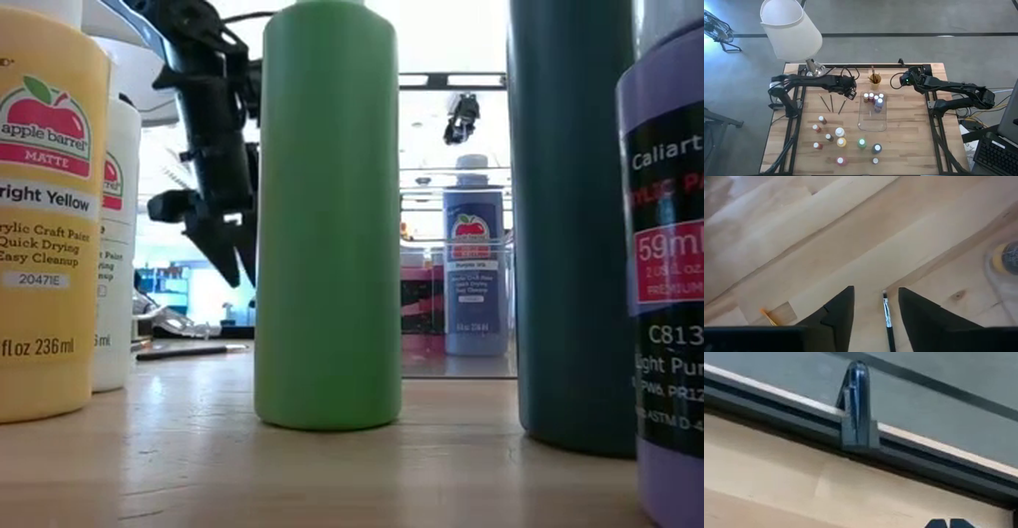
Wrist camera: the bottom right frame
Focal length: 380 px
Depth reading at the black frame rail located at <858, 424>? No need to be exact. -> 0.3 m
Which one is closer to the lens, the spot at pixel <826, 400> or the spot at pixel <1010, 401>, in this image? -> The spot at pixel <826, 400>
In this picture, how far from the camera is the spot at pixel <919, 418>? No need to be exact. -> 1.6 m
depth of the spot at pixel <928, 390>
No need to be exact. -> 1.7 m
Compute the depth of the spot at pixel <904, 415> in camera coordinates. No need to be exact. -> 1.5 m
